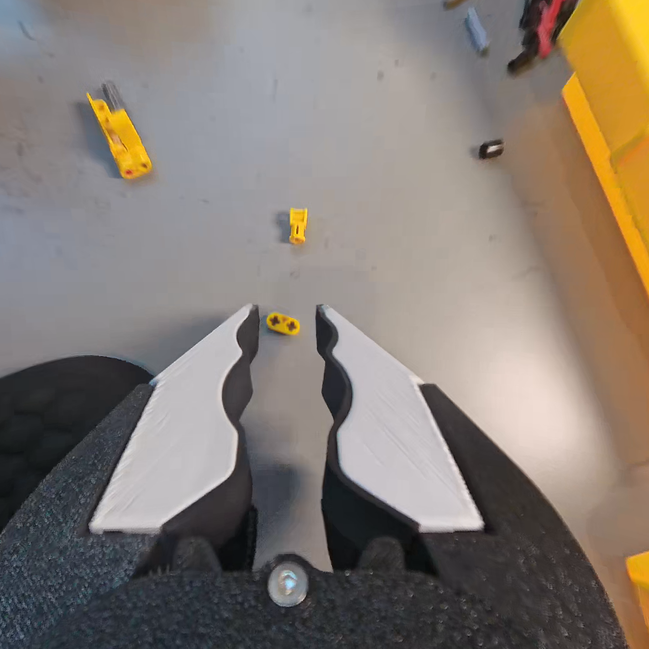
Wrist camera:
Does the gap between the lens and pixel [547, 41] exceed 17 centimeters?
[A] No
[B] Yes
B
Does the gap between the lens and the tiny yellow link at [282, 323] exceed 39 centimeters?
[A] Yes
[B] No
B
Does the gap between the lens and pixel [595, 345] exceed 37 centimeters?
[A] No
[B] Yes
A
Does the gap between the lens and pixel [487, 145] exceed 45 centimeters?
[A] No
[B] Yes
A
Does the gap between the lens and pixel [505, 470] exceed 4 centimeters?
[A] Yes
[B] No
A
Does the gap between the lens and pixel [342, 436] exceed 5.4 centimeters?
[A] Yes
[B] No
A
